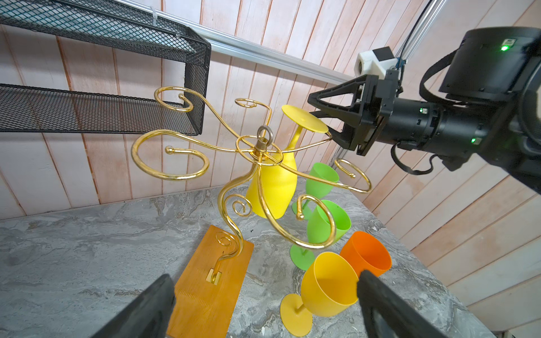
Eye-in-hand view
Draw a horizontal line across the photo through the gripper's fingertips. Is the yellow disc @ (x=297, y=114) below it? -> No.
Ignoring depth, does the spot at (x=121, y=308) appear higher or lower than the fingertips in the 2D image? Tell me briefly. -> In the 2D image, the spot at (x=121, y=308) appears lower than the fingertips.
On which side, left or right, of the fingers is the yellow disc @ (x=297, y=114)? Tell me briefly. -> For the yellow disc @ (x=297, y=114), it's right.
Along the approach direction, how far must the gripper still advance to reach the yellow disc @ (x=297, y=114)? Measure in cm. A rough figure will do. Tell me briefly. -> Approximately 21 cm.
